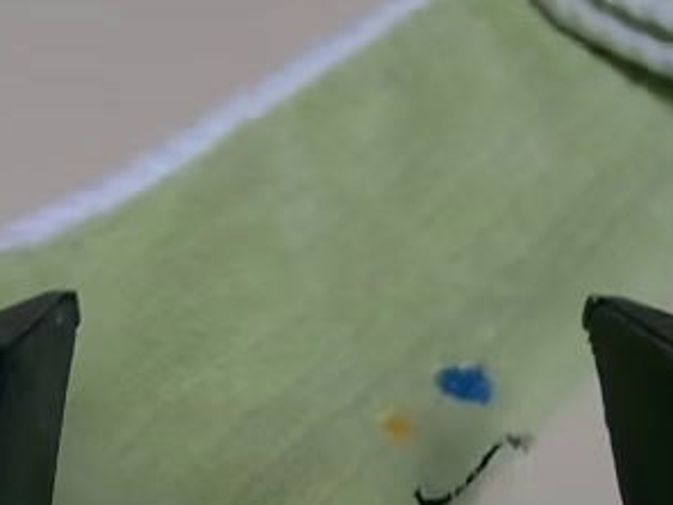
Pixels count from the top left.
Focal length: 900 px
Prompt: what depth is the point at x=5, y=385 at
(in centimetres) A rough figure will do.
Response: 9

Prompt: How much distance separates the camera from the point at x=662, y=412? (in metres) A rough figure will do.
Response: 0.10

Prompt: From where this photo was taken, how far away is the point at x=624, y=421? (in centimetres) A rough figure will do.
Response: 11

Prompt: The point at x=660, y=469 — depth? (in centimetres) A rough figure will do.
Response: 10

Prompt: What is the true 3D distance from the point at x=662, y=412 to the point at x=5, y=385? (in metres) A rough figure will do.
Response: 0.07

